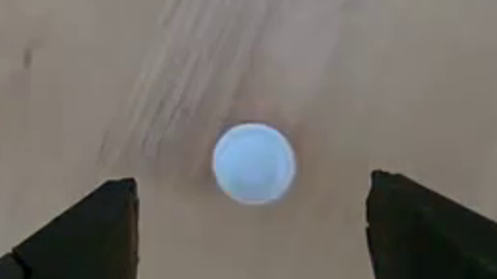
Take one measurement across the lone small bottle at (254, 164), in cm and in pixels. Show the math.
Physical span ≈ 1.7 cm
Opposite edges: (211, 164), (295, 164)
Apparent span = 295 - 211 = 84 px
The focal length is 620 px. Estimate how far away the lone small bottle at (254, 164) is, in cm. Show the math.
Distance = focal length * physical span / apparent span = 620 * 1.7 / 84 = 12.5 cm
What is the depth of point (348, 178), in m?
0.16
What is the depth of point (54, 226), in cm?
8.3
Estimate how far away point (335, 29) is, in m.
0.16
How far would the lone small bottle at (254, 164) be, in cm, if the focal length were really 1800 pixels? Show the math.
Distance = focal length * physical span / apparent span = 1800 * 1.7 / 84 = 36.4 cm
